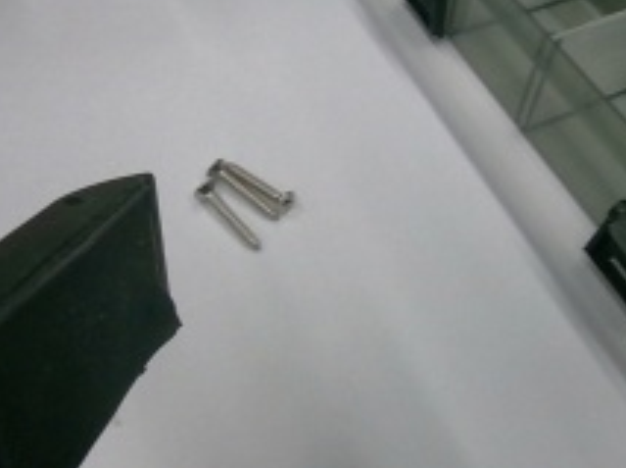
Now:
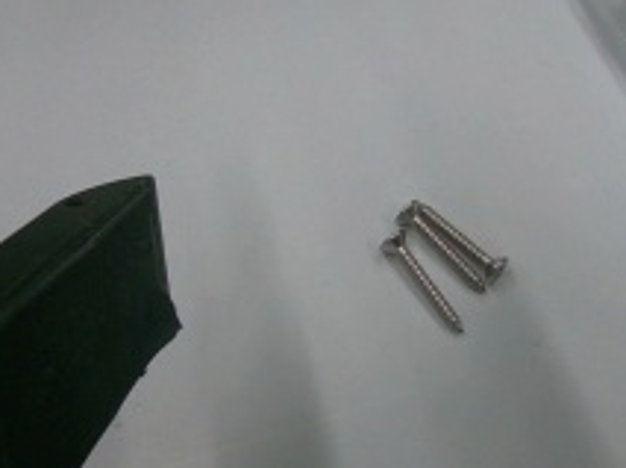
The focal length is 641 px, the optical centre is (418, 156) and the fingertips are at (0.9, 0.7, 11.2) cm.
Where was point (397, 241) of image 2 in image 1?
[207, 189]
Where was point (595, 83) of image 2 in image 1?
[371, 65]
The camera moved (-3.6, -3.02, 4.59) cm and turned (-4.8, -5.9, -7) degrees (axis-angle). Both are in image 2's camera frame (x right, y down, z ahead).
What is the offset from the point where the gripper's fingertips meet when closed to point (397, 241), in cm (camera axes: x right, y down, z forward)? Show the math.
Same point in image 1: (207, 189)
Lens distortion: small
Without the rotation = (207, 189) rotated by (4.8, 5.9, 7) degrees = (279, 114)
Parallax in y = 114 − 241 = -127 px
Pixels from centre = 114 − 156 = -42 px
Depth = (focal length × move down − pixels from centre × move ahead) ÷ parallax = (641 × (-3.02) − (-42) × 4.59) ÷ (-127) = (-1935.82 − (-192.78)) ÷ (-127) = -1743.04 ÷ (-127) = 13.7 cm
Right of the camera = (x − centre x) × depth ÷ focal length = (397 − 418) × 13.7 ÷ 641 = -0.4 cm
Down from the camera = (y − centre y) × depth ÷ focal length = (241 − 156) × 13.7 ÷ 641 = 1.8 cm
From the fingertips = (right, down, depth) − fingertips = (-0.4, 1.8, 13.7) − (0.9, 0.7, 11.2) = (-1.3, 1.1, 2.5) cm
If I closed now, would that point be between the fingertips? no
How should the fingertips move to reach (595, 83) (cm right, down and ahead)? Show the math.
Same point in image 1: (371, 65)
Lens distortion: small
Without the rotation = (371, 65) rotated by (4.8, 5.9, 7) degrees = (452, 9)
Parallax in x = 452 − 595 = -143 px
Pixels from centre = 452 − 418 = 34 px
Depth = (focal length × move right − pixels from centre × move ahead) ÷ parallax = (641 × (-3.6) − 34 × 4.59) ÷ (-143) = (-2307.6 − 156.06) ÷ (-143) = -2463.66 ÷ (-143) = 17.2 cm
Right of the camera = (x − centre x) × depth ÷ focal length = (595 − 418) × 17.2 ÷ 641 = 4.7 cm
Down from the camera = (y − centre y) × depth ÷ focal length = (83 − 156) × 17.2 ÷ 641 = -2.0 cm
From the fingertips = (right, down, depth) − fingertips = (4.7, -2.0, 17.2) − (0.9, 0.7, 11.2) = (3.8, -2.7, 6.0) cm
If I closed now, would that point be between the fingertips? no
